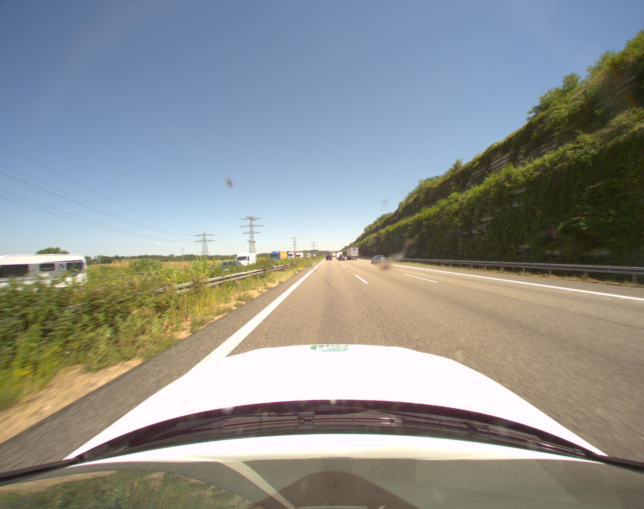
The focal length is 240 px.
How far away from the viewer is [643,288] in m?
9.36

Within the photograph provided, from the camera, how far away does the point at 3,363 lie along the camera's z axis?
2727 mm

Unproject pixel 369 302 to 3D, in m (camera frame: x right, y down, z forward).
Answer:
(1.37, 1.55, 7.65)

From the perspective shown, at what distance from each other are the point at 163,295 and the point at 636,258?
834 inches

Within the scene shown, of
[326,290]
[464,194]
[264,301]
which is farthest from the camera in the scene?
[464,194]

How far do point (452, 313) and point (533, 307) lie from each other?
248cm

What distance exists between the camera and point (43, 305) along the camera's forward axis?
3670 millimetres

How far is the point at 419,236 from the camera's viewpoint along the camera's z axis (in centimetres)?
4257

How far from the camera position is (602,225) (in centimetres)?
1381

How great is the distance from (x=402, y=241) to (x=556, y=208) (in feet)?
122

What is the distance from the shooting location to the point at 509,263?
1750 centimetres

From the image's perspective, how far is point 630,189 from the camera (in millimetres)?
13341

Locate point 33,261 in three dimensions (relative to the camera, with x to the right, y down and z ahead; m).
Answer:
(-16.69, 0.45, 13.71)

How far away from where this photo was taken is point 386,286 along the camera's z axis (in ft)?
37.3

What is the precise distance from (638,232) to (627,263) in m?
1.67

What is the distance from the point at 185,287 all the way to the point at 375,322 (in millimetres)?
5890

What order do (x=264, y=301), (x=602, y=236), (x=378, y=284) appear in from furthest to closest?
(x=602, y=236)
(x=378, y=284)
(x=264, y=301)

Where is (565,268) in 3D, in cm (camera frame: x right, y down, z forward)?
(1331, 84, 1342)

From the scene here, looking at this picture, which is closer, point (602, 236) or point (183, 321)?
point (183, 321)

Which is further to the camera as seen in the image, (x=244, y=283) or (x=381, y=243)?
(x=381, y=243)

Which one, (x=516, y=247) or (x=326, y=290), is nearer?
(x=326, y=290)

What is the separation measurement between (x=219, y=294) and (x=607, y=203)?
2144 cm

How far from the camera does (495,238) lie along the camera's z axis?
2382 cm
